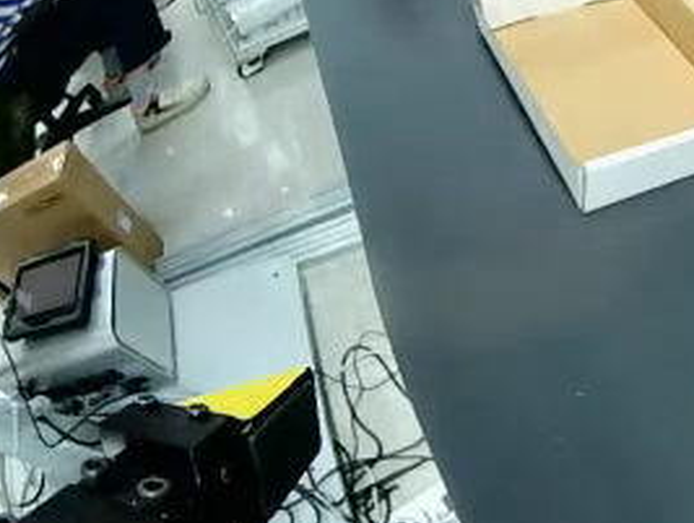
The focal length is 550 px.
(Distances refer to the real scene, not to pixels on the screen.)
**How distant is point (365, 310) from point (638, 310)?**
About 35.9 in, straight-line.

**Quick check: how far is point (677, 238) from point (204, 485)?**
About 11.4 in.

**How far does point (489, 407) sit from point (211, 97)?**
Best guess: 66.6 in.

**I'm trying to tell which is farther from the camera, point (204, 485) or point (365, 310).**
Point (365, 310), it's more distant.

